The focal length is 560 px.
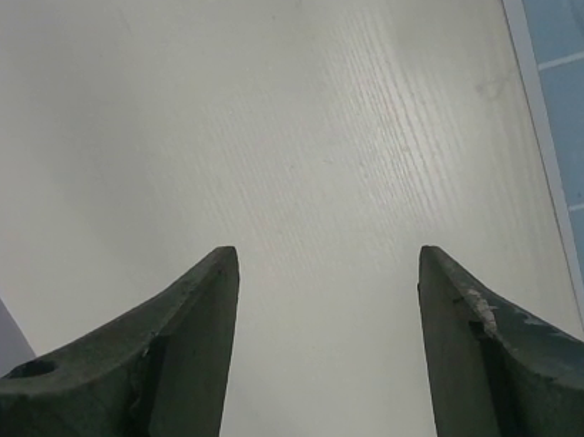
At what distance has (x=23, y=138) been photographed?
1.252ft

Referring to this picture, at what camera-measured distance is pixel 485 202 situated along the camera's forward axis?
1.028 ft

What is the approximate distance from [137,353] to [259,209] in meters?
0.276

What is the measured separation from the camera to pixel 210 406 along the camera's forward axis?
0.116 metres

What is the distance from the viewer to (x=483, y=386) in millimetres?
82

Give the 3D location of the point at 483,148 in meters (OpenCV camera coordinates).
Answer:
(0.106, -0.039, 0.299)

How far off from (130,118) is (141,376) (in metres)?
0.300

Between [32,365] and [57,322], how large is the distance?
16.03 inches

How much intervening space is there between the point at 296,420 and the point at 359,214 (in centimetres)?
18.4

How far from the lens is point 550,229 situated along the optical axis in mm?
309

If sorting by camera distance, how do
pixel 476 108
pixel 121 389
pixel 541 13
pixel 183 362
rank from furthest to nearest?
pixel 476 108 > pixel 541 13 > pixel 183 362 > pixel 121 389

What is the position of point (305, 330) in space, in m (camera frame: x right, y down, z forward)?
(0.010, 0.077, 0.390)

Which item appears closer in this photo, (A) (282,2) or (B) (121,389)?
(B) (121,389)

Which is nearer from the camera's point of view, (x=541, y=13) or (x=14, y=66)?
(x=541, y=13)

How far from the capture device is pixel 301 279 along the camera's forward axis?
1.219ft

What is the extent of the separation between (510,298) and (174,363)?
0.291 m

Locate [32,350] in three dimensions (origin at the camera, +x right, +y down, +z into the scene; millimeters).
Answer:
(-220, 112, 497)

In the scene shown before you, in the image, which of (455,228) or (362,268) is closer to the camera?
(455,228)

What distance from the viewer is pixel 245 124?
13.10 inches

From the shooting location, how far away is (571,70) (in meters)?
0.268

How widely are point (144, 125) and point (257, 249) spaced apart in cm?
10.6

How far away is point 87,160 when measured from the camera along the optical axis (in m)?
0.375

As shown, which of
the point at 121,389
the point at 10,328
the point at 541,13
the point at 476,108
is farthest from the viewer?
the point at 10,328
